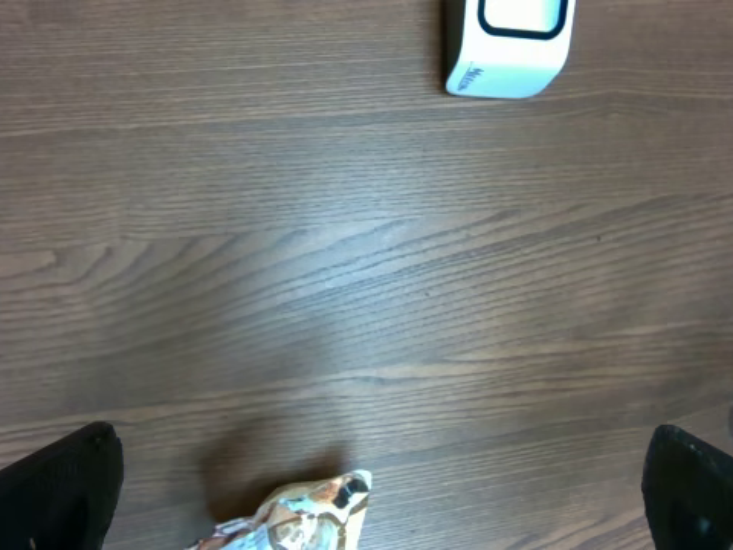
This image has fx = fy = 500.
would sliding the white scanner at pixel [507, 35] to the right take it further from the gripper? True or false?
true
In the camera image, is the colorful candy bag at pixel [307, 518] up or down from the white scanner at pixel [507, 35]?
down
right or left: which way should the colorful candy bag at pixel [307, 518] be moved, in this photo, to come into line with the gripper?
right
